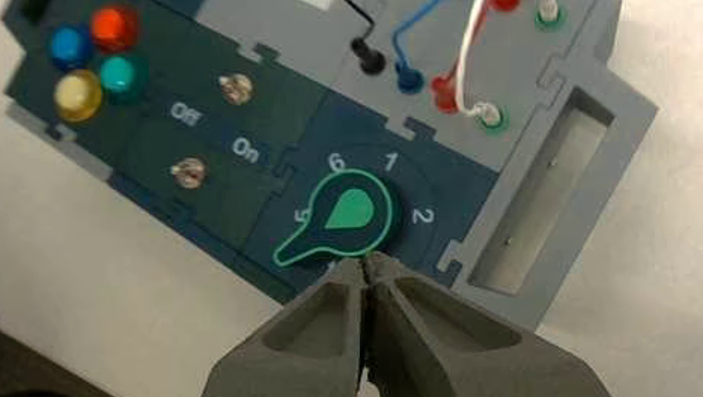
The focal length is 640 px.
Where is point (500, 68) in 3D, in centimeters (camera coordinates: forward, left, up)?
(31.1, -7.2, 6.3)

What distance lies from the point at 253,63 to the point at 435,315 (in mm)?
276

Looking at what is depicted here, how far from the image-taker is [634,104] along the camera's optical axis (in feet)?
0.954

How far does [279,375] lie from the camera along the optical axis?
0.264 ft

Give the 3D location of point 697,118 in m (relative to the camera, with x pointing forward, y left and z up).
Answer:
(0.361, -0.191, 0.045)

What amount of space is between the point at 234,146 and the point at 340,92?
0.221 feet

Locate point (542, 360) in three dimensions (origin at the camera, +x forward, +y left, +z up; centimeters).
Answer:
(8.8, -2.5, -2.2)

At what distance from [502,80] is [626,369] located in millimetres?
175

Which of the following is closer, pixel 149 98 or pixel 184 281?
pixel 149 98

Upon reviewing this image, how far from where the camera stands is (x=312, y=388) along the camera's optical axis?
7.8cm

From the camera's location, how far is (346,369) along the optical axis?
0.083m

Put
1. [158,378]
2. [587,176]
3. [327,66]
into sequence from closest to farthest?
[587,176], [327,66], [158,378]

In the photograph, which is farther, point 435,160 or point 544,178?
point 544,178

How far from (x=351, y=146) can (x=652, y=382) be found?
205 mm

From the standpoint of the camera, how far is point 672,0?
0.371 metres

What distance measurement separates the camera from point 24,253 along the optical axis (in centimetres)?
49.6

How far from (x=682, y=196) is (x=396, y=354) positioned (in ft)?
0.997

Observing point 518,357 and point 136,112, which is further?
point 136,112

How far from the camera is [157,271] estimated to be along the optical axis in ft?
1.494

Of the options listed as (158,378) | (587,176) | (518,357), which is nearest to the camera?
(518,357)

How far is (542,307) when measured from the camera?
29.0 cm

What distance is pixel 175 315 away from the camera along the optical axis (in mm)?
447

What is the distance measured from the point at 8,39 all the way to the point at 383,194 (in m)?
0.408
